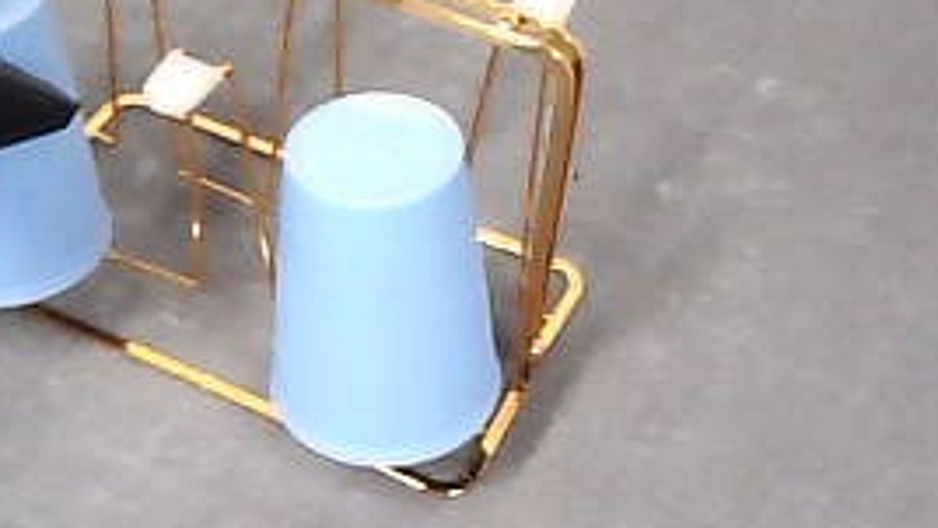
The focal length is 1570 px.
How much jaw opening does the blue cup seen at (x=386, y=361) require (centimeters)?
About 6.7 centimeters, judging by the image.
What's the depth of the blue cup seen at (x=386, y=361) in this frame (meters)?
Maybe 0.508 meters.
